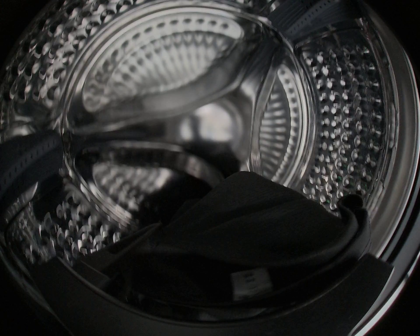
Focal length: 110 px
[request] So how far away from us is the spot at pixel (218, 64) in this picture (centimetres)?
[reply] 11.2
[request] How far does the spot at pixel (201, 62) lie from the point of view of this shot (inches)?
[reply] 4.2
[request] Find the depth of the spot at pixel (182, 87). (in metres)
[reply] 0.116
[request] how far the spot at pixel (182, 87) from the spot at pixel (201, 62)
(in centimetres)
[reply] 4.0
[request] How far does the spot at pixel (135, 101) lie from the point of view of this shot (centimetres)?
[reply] 11.0
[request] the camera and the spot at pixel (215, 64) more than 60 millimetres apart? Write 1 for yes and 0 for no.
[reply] 1
